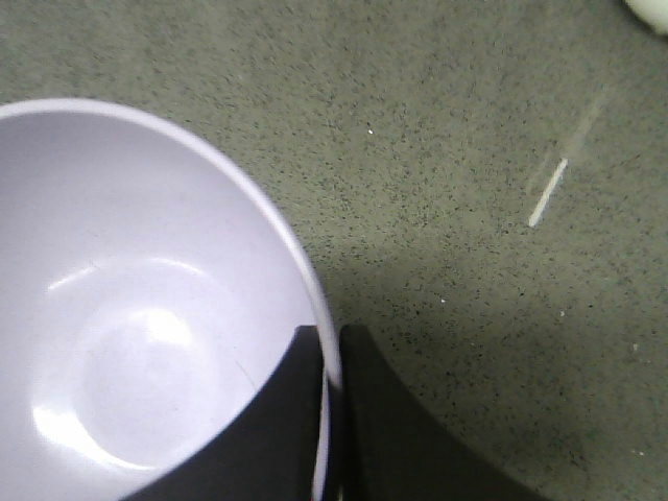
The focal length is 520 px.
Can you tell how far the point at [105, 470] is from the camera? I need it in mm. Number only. 161
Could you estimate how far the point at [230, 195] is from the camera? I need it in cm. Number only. 15.2
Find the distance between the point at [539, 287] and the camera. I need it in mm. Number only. 349
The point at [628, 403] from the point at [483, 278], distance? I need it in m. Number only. 0.111
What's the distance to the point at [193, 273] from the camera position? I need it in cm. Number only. 16.9
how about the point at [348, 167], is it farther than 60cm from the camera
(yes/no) No
